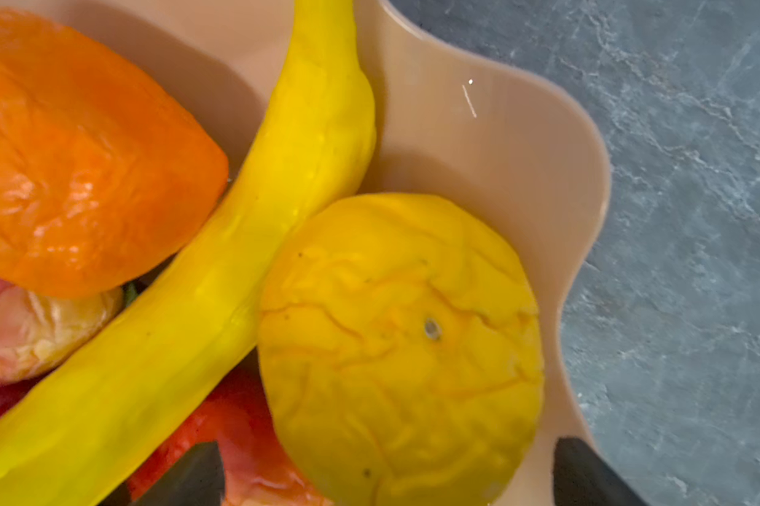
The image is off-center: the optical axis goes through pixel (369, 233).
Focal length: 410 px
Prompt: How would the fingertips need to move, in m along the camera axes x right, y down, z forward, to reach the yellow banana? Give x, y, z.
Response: -0.037, -0.040, 0.010

